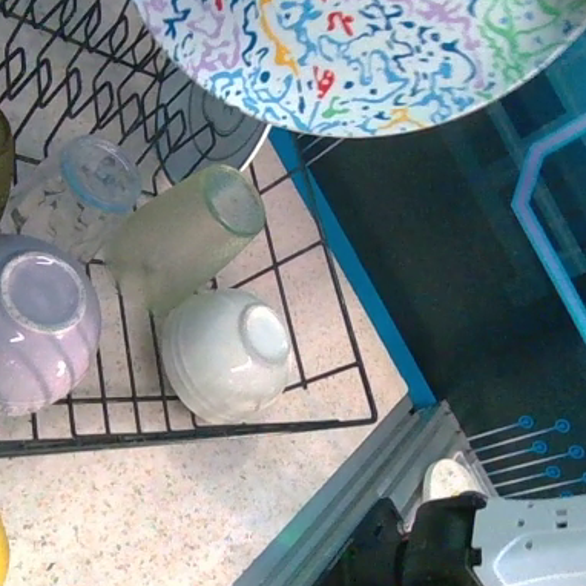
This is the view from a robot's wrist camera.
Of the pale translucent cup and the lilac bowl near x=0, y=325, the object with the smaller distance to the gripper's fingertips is the lilac bowl.
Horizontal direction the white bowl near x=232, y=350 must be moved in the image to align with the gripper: right.
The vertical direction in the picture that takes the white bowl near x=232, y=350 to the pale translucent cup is up.
